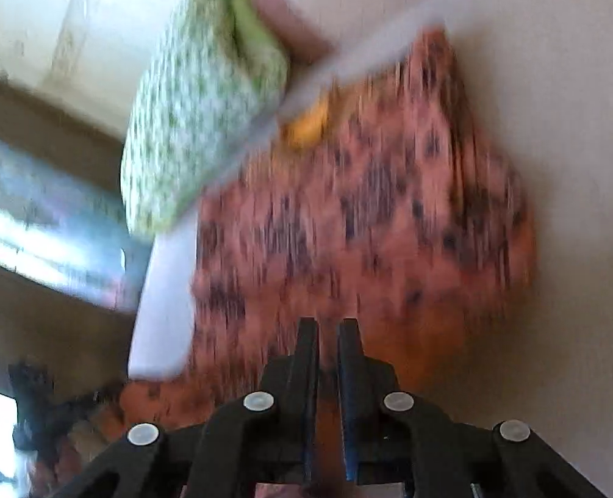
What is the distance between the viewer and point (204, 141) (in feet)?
2.09

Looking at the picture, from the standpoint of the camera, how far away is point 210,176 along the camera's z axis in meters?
0.73

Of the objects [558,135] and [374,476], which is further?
[558,135]

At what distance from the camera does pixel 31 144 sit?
100.5 centimetres

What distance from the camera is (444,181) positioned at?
10.82 inches

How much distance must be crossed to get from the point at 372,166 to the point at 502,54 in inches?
6.87

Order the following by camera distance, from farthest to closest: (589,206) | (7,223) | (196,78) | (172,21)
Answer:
1. (7,223)
2. (172,21)
3. (196,78)
4. (589,206)

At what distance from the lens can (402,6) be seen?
0.47 m

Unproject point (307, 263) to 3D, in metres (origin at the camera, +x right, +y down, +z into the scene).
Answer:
(0.001, 0.015, 0.375)

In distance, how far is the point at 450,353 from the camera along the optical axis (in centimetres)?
23.8

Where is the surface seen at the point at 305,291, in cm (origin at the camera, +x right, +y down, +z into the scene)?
(-0.1, 4.1, 36.5)

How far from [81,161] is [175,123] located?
2.479 feet

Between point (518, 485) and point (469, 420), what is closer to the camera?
point (518, 485)

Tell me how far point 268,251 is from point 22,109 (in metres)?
1.22

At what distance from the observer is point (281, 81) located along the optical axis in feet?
1.89

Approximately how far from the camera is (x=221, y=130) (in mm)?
622

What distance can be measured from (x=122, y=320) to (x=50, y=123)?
29.32 inches

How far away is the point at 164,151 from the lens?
0.66m

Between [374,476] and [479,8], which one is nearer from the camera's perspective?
[374,476]

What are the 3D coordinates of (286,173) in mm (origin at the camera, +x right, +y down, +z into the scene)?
(-25, -93, 460)

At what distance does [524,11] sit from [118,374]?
4.316 feet

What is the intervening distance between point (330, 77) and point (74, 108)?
109.2 centimetres

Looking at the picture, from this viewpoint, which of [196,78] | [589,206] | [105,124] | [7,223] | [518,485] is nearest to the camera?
[518,485]
